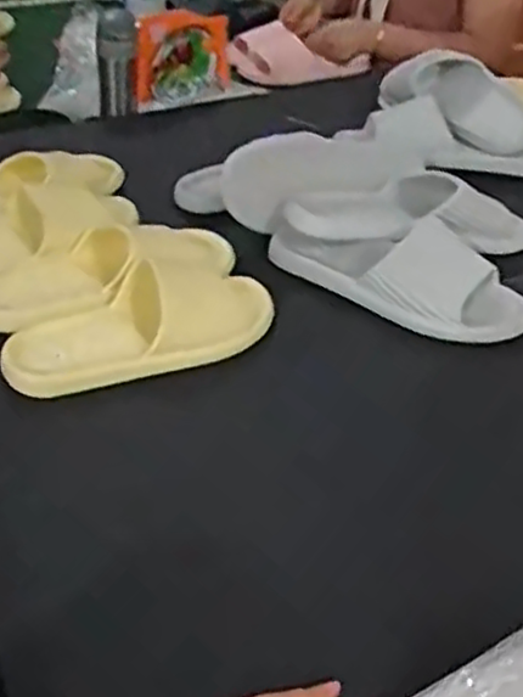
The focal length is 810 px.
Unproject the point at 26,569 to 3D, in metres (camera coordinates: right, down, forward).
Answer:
(-0.225, 0.211, 0.750)

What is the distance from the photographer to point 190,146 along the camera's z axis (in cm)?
123.0

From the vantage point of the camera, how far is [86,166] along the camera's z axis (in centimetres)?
103.8

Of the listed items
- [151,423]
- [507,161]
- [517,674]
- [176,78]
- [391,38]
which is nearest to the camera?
[517,674]

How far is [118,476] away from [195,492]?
0.08 meters

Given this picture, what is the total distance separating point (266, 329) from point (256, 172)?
0.24m

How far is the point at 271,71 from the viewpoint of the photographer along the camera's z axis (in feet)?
5.74

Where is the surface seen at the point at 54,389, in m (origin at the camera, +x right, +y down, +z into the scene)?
(-0.183, 0.037, 0.705)

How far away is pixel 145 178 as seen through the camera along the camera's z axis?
3.658 feet

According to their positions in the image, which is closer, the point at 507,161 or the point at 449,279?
the point at 449,279

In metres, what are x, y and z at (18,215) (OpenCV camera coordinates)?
(-0.283, -0.154, 0.936)

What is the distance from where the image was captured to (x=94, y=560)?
0.77 meters

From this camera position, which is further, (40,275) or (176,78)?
(176,78)

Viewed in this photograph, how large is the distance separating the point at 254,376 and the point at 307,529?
17.1 cm

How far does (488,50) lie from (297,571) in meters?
1.33

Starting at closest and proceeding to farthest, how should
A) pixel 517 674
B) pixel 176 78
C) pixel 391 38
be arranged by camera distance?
pixel 517 674 → pixel 176 78 → pixel 391 38

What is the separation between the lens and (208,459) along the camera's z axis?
79.1cm

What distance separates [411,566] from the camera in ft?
2.77

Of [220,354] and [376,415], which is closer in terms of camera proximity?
[220,354]

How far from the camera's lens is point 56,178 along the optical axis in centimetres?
99.0

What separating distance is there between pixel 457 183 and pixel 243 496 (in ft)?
1.36

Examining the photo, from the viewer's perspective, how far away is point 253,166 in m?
0.94

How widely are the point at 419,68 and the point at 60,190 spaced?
617mm
